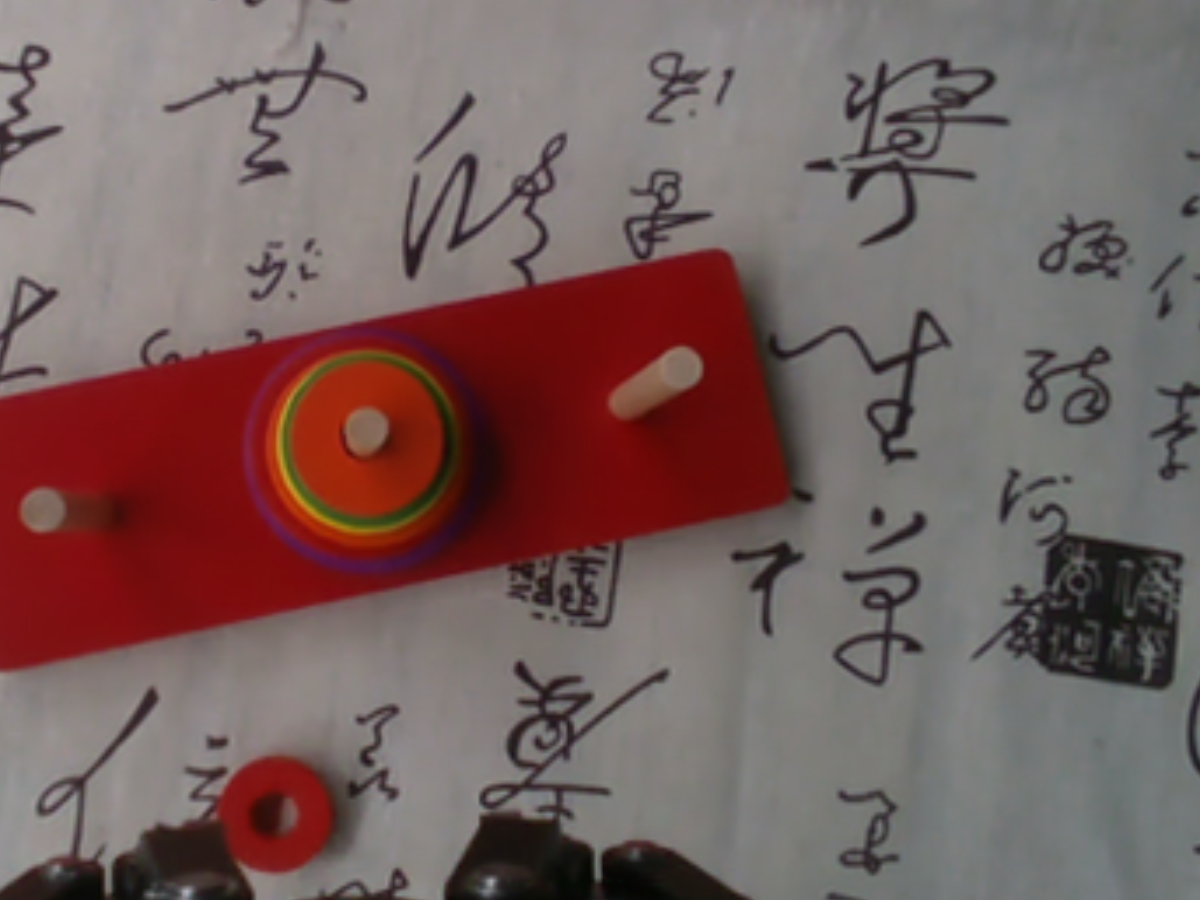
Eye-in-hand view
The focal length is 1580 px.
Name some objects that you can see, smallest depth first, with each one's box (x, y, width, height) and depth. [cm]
colorful stacked rings: [245, 333, 231, 241], 30.2 cm
small red ring: [217, 756, 115, 116], 34.2 cm

